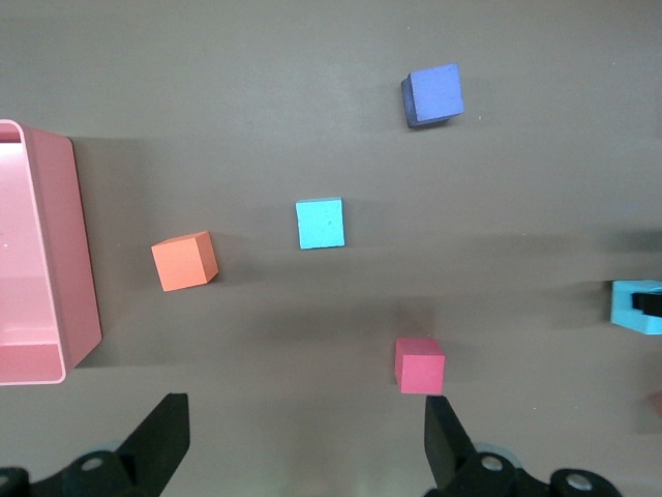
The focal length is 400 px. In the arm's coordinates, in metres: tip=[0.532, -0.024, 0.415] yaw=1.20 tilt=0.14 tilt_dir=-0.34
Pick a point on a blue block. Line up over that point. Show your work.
Blue block: pixel (430, 90)
Where the gripper would land: (324, 238)
Error right in the image ≈ 0.132 m
Error up in the image ≈ 0.178 m
Image right, in the arm's axes = (cos(yaw), sin(yaw)) = (cos(1.20), sin(1.20)) = (0.362, 0.932)
Image up, in the arm's axes = (-sin(yaw), cos(yaw)) = (-0.932, 0.362)
Move = error right × image right + error up × image up = 0.132 × (0.362, 0.932) + 0.178 × (-0.932, 0.362) = (-0.118, 0.187) m
Goal = tip + move = (0.532, -0.024) + (-0.118, 0.187) = (0.414, 0.163) m
Distance to move = √((-0.118)² + 0.187²) = 0.221 m
Lined up before moving (within 0.02 m)? 0.221 ≥ 0.02, so no
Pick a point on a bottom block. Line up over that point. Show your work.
Bottom block: pixel (419, 356)
Where the gripper would land: (324, 238)
Error right in the image ≈ 0.127 m
Error up in the image ≈ -0.169 m
Image right, in the arm's axes = (cos(yaw), sin(yaw)) = (cos(1.20), sin(1.20)) = (0.362, 0.932)
Image up, in the arm's axes = (-sin(yaw), cos(yaw)) = (-0.932, 0.362)
Move = error right × image right + error up × image up = 0.127 × (0.362, 0.932) + (-0.169) × (-0.932, 0.362) = (0.203, 0.057) m
Goal = tip + move = (0.532, -0.024) + (0.203, 0.057) = (0.735, 0.033) m
Distance to move = √(0.203² + 0.057²) = 0.211 m
Lined up before moving (within 0.02 m)? 0.211 ≥ 0.02, so no
